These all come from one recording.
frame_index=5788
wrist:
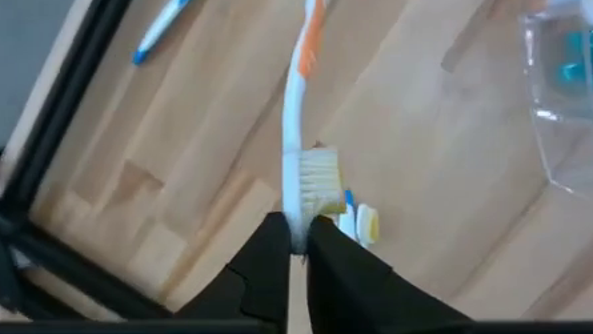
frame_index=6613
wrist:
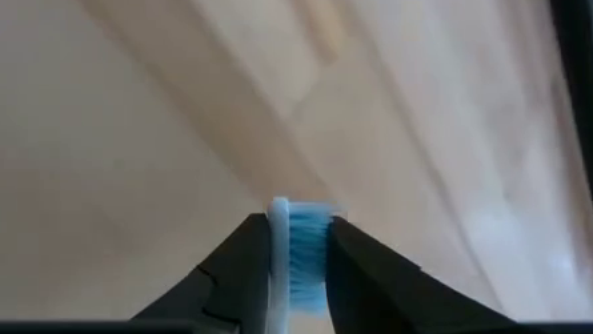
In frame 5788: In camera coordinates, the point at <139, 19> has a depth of thirty-three centimetres.
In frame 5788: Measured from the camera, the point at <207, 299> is six centimetres away.
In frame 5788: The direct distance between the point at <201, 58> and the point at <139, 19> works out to six centimetres.
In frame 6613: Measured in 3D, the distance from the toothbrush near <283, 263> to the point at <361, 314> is three centimetres.
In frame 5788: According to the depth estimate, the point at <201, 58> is thirty-four centimetres from the camera.
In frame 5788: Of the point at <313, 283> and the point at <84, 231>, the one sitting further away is the point at <84, 231>.
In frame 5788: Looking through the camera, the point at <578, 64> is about thirty-two centimetres away.
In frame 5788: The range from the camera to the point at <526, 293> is thirty-seven centimetres.
